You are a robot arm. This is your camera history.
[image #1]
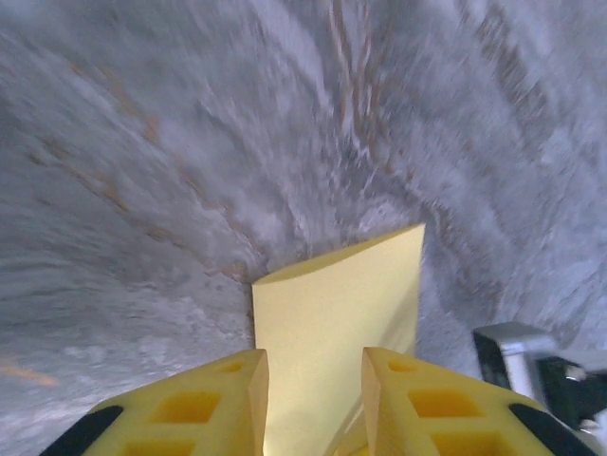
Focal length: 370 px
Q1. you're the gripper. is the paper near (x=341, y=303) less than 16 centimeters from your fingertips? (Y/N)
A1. Y.

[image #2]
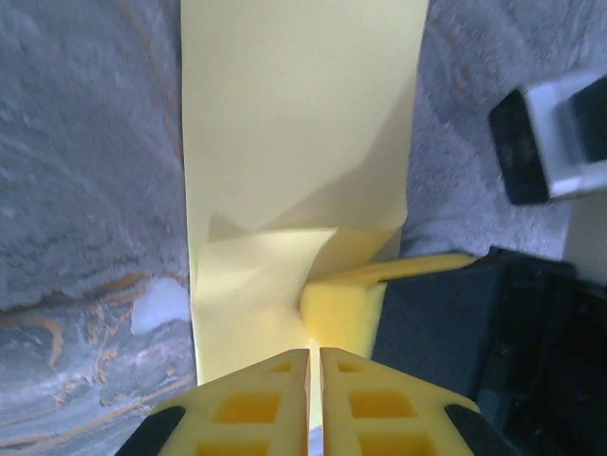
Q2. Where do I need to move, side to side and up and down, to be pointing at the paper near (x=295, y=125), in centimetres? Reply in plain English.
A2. To face the paper near (x=295, y=125) head-on, the hand should translate 0.6 centimeters left and 4.8 centimeters up.

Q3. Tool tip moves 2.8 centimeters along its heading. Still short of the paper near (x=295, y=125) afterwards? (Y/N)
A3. Y.

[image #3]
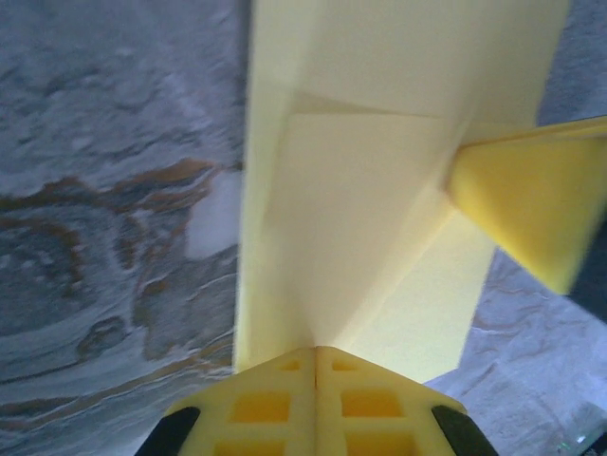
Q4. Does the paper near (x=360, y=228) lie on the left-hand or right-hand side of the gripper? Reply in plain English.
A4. The lateral correction needed for the paper near (x=360, y=228) is to the right.

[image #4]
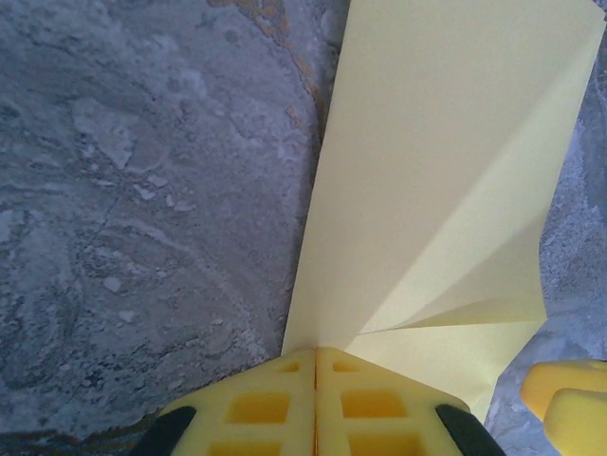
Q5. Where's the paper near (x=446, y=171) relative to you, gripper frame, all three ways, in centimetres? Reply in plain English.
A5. The arm brings its fingertips to the paper near (x=446, y=171) by translating the gripper 3.5 centimeters right, 4.3 centimeters up and 2.7 centimeters forward.

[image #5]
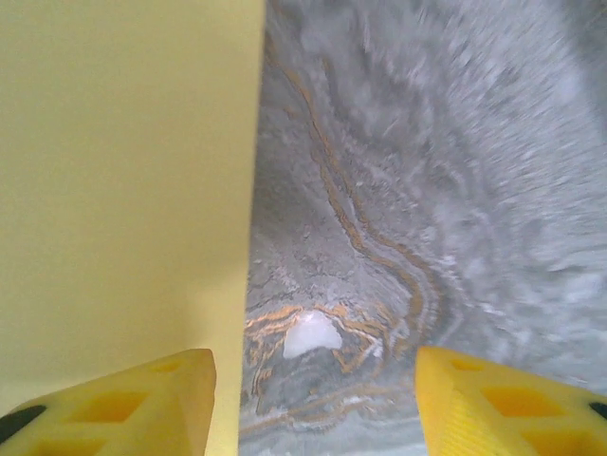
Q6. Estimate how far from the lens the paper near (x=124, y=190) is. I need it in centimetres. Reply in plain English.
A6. The picture puts the paper near (x=124, y=190) at a depth of 9.5 centimeters.

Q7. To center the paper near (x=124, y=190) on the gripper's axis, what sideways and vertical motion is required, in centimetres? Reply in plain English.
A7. Lining up the fingers on the paper near (x=124, y=190) means moving them 4.9 centimeters left and 3.9 centimeters up.

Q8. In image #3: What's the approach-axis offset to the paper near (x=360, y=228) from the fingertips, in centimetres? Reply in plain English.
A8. The forward distance from the fingertips along the gripper's pointing direction to the paper near (x=360, y=228) is 1.5 centimeters.

